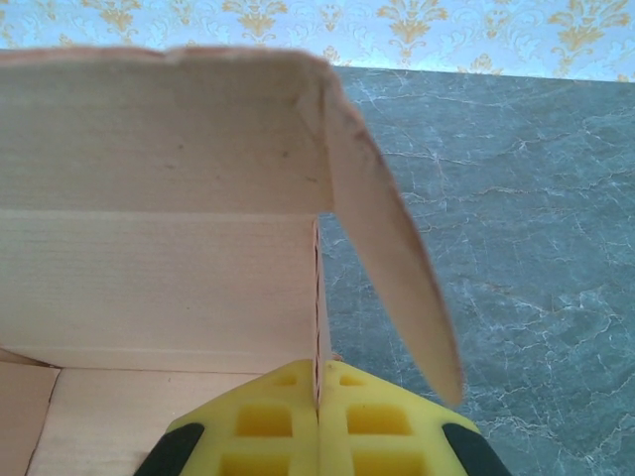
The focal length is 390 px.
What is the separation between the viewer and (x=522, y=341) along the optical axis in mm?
210

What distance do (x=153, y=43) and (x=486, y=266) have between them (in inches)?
14.99

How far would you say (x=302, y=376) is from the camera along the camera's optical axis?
82mm

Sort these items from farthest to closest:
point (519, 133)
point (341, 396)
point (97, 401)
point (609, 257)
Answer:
point (519, 133) > point (609, 257) > point (97, 401) > point (341, 396)

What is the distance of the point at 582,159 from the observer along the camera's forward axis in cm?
28.1

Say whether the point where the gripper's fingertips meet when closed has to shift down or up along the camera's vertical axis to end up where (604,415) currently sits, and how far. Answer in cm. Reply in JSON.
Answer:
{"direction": "down", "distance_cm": 5.3}

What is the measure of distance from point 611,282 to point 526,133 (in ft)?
0.42

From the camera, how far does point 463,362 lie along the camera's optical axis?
20.5 centimetres

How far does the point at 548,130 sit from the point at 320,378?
0.30m

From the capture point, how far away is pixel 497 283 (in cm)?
23.0

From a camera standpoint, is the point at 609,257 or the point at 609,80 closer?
the point at 609,257

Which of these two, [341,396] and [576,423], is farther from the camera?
[576,423]

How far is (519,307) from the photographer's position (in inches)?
8.68

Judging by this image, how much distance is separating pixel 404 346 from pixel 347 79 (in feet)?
0.79

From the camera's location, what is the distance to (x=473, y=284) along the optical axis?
230mm

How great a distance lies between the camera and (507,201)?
0.862 feet

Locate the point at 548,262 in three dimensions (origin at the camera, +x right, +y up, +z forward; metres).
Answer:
(0.139, -0.017, 0.236)

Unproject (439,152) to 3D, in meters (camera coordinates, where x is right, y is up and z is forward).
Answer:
(0.088, 0.062, 0.291)

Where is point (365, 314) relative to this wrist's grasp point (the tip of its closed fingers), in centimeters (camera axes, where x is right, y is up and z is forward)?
(2.5, -1.1, 12.9)

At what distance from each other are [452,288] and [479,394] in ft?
0.20

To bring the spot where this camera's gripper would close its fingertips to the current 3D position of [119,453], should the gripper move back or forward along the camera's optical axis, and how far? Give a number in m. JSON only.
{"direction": "forward", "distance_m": 0.075}

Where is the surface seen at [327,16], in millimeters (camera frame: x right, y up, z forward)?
(6, 197, 348)

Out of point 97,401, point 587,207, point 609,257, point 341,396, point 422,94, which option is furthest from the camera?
point 422,94

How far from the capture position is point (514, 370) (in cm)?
20.1

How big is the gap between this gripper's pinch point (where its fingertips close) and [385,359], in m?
0.12

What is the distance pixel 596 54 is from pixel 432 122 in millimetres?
171

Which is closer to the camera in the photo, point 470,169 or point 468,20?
point 470,169
